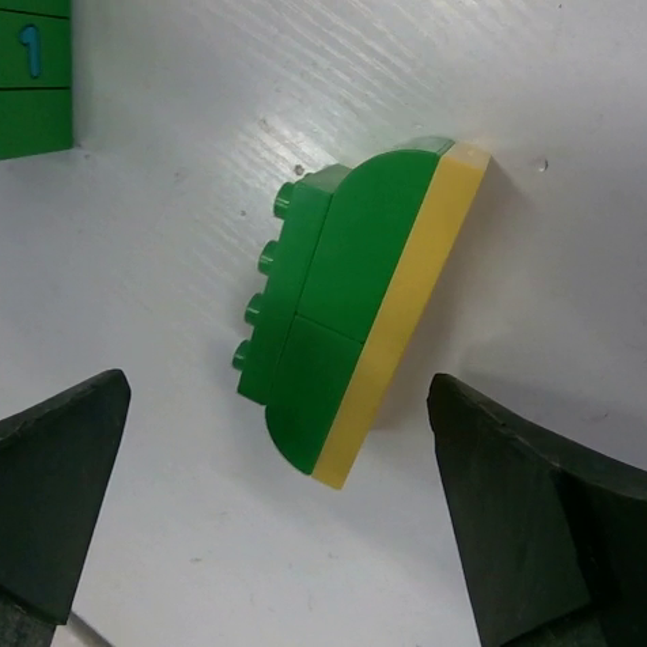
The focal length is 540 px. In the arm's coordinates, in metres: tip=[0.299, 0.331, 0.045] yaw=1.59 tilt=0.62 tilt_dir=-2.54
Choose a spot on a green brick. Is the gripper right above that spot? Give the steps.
Green brick: at (4, 124)
Where the gripper would land: (275, 384)
Error right in the picture ~ -0.080 m
Error up in the picture ~ 0.069 m
Picture right, in the arm's axes = (cos(yaw), sin(yaw)) = (cos(1.59), sin(1.59)) = (-0.019, 1.000)
Picture up, in the arm's axes = (-sin(yaw), cos(yaw)) = (-1.000, -0.019)
Move = error right * picture right + error up * picture up = -0.080 * (-0.019, 1.000) + 0.069 * (-1.000, -0.019) = (-0.067, -0.081) m
Target = tip + move = (0.299, 0.331) + (-0.067, -0.081) = (0.232, 0.250) m
Distance to move = sqrt((-0.067)**2 + (-0.081)**2) = 0.105 m
Lined up (within 0.02 m)? 0.105 >= 0.02, so no
